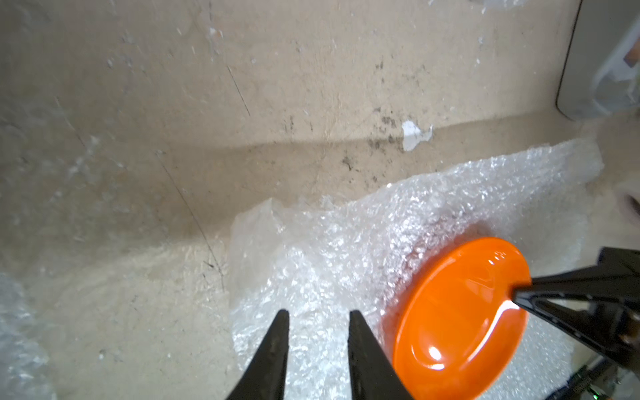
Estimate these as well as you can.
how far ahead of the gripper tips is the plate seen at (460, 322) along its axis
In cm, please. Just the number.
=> 7.8
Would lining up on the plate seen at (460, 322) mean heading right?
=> yes
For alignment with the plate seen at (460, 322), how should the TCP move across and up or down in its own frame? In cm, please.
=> right 13.6, then down 10.9
